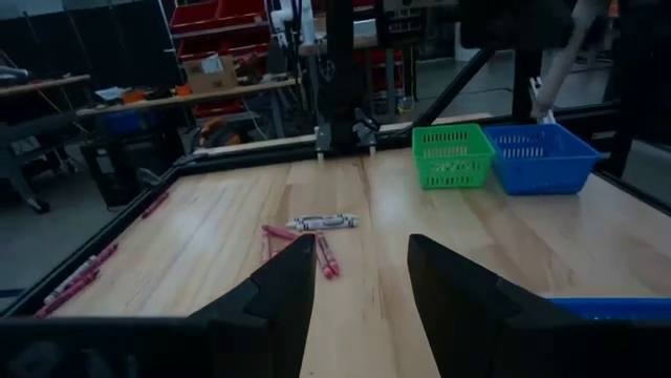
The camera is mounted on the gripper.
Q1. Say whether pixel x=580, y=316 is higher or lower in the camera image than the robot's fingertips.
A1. Lower

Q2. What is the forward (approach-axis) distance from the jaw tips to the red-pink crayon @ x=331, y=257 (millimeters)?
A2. 243 millimeters

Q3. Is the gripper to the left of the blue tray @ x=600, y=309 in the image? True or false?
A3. True

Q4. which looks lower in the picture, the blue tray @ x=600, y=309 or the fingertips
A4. The blue tray @ x=600, y=309

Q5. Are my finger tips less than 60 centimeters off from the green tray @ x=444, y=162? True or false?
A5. True

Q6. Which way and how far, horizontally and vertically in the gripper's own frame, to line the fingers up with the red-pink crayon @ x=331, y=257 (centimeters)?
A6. 1.8 centimeters left, 14.8 centimeters down

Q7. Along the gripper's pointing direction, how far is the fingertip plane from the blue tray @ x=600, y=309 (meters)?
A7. 0.084 meters

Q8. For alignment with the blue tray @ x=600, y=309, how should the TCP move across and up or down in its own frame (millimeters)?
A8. 161 millimeters right, 91 millimeters down

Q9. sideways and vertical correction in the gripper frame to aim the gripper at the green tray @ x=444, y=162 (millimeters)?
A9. 140 millimeters right, 70 millimeters down

